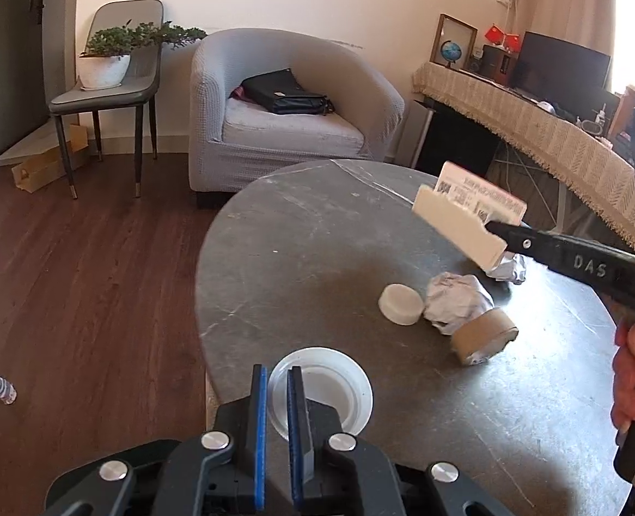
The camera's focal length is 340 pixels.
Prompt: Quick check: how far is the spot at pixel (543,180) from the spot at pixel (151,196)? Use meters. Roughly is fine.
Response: About 1.75 meters.

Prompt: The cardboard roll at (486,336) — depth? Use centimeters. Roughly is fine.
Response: About 18 centimeters.

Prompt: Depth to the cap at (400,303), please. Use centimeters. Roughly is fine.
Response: About 22 centimeters.

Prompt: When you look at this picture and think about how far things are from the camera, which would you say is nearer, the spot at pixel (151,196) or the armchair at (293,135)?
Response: The armchair at (293,135).

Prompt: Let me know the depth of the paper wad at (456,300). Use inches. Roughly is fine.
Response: About 8 inches.

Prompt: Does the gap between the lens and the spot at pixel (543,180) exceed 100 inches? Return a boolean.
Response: False

